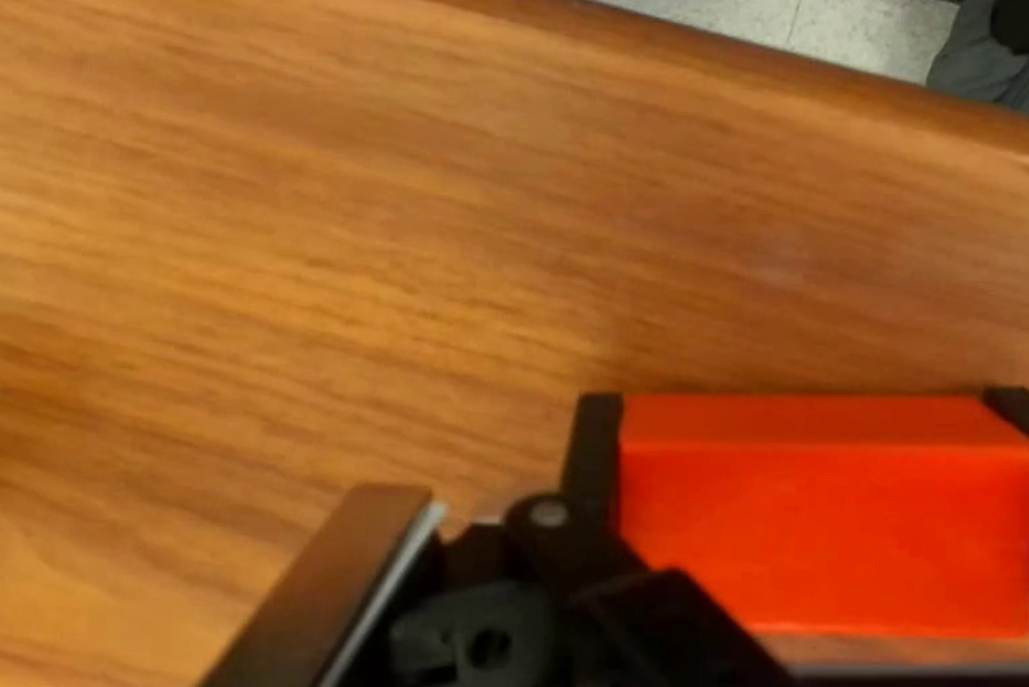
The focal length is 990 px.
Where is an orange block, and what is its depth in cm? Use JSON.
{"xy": [833, 537], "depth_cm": 14.6}
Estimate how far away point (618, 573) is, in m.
0.104
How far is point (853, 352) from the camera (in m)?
0.172
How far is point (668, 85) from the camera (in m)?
0.166
